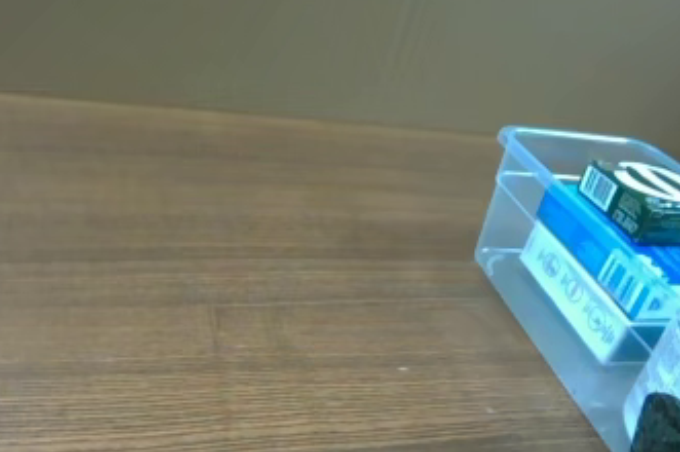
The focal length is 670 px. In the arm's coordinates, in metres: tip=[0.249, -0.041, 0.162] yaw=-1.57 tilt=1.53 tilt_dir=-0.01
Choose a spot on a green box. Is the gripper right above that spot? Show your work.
Green box: pixel (664, 210)
Going straight down, the gripper lands: below the image
Error right in the image ≈ 0.223 m
Error up in the image ≈ 0.269 m
Image right, in the arm's axes = (cos(yaw), sin(yaw)) = (cos(-1.57), sin(-1.57)) = (0.001, -1.000)
Image up, in the arm's axes = (-sin(yaw), cos(yaw)) = (1.000, 0.001)
Move = error right * image right + error up * image up = 0.223 * (0.001, -1.000) + 0.269 * (1.000, 0.001) = (0.269, -0.223) m
Goal = tip + move = (0.249, -0.041) + (0.269, -0.223) = (0.518, -0.264) m
Distance to move = sqrt(0.269^2 + (-0.223)^2) = 0.349 m
Lined up (within 0.02 m)? 0.349 >= 0.02, so no
